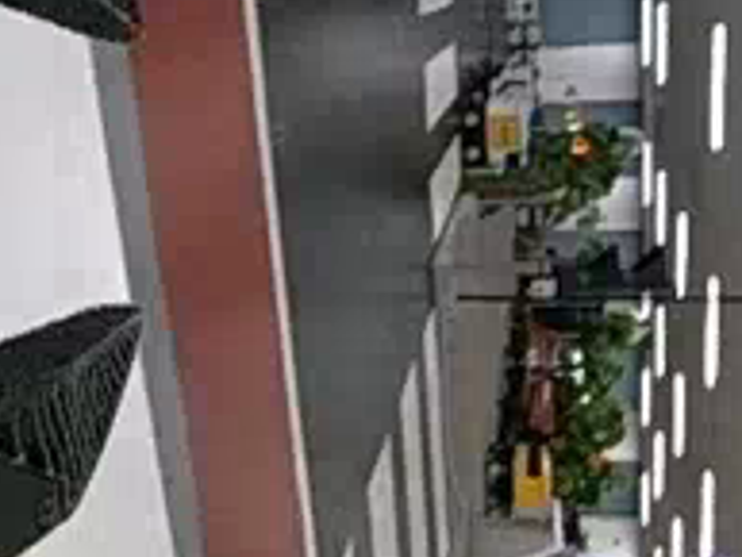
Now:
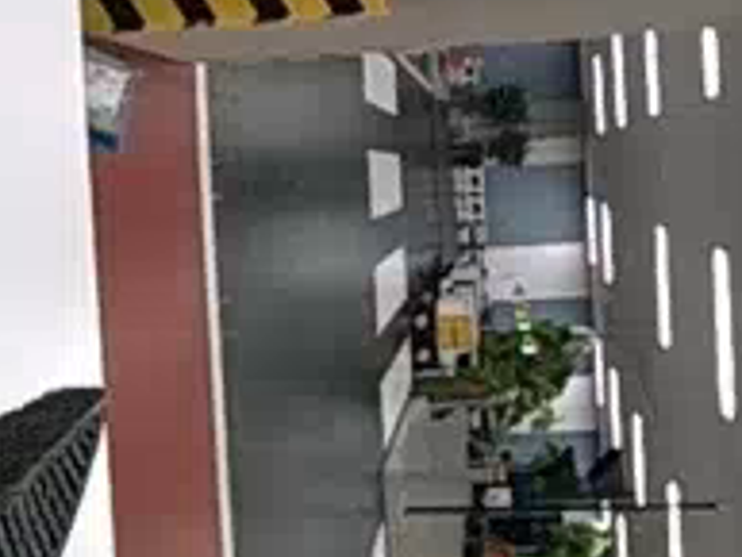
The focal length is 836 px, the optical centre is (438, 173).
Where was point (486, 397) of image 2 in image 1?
[534, 195]
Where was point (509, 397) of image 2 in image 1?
[556, 196]
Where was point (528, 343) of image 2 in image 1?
[578, 144]
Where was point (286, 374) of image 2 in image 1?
[335, 170]
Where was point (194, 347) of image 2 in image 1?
[242, 142]
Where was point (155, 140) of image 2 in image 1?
out of view
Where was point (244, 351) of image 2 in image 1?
[292, 147]
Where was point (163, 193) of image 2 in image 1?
out of view
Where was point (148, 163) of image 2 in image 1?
out of view
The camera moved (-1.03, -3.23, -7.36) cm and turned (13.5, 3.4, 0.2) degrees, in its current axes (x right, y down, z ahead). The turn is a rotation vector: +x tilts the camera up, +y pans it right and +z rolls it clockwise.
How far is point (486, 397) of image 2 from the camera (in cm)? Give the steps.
Match in image 1: (534, 195)
Lens distortion: small
Without the rotation = (534, 195) rotated by (-13.5, -3.4, -0.2) degrees = (487, 396)
Shift in x = 487 - 486 = 1 px, too small to triangulate
Depth: about 893.7 cm
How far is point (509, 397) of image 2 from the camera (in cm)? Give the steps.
Match in image 1: (556, 196)
Lens distortion: small
Without the rotation = (556, 196) rotated by (-13.5, -3.4, -0.2) degrees = (509, 397)
Shift in x = 509 - 509 = 0 px, too small to triangulate
Depth: about 913.0 cm
